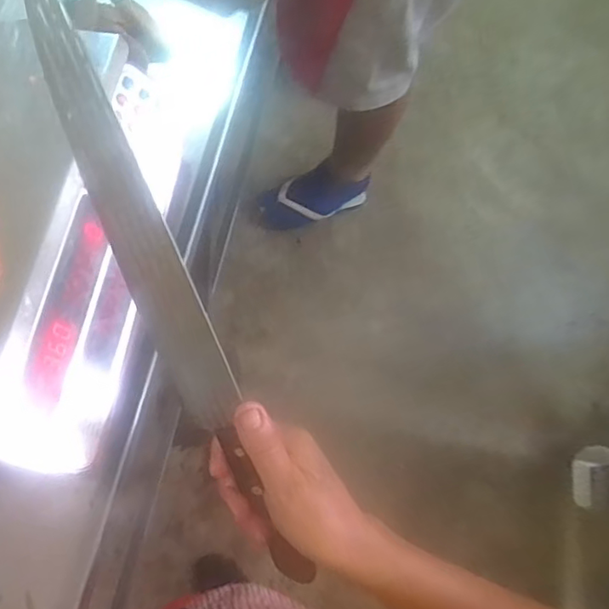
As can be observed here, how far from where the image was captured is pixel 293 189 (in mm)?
1513

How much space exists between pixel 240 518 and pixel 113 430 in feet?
0.412

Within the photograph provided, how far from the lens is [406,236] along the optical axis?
177.3 centimetres

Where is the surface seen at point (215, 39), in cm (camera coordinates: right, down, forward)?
(-10.3, -29.8, 62.4)

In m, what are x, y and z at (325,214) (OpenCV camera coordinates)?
(0.033, -0.239, 1.544)

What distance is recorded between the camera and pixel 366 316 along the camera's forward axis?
1622 millimetres

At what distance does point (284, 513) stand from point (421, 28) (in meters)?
0.901

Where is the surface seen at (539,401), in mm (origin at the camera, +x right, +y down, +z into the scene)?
(534, 226, 1608)

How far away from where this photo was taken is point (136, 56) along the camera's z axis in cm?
56.1

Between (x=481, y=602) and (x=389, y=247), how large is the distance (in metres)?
1.381

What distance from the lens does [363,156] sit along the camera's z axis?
4.734 ft

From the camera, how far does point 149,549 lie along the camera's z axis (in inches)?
46.60

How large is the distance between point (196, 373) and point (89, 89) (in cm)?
17.4

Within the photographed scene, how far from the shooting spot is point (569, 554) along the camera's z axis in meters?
1.613

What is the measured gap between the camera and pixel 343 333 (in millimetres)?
1613

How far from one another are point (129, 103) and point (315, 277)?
112.2cm

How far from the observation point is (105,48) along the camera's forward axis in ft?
1.506
